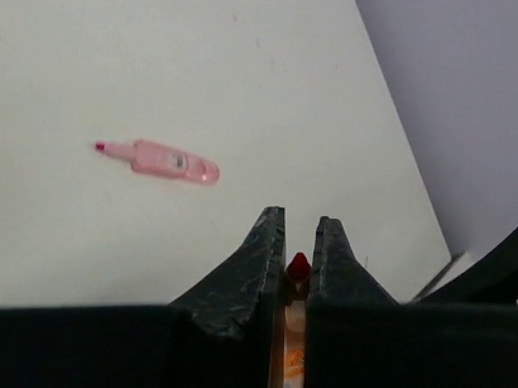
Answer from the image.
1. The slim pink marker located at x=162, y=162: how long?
4.4 in
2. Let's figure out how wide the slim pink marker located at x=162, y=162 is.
1.1 in
